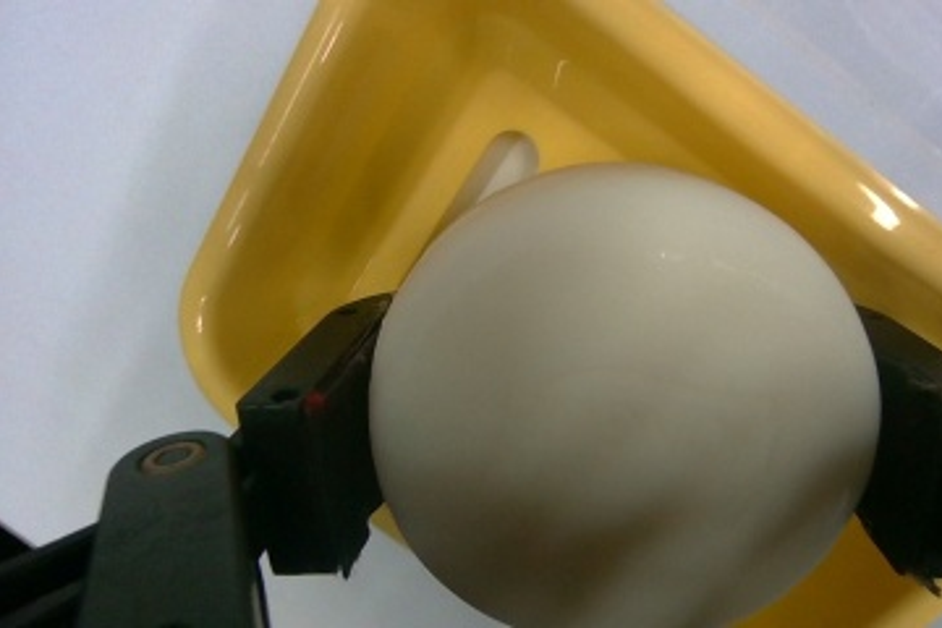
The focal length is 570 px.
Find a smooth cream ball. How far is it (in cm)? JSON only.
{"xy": [629, 401], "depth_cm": 7.0}
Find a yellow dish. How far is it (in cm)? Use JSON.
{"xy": [419, 79], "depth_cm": 10.0}
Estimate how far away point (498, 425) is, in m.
0.072
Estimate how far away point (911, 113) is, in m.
0.102
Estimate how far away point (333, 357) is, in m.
0.078
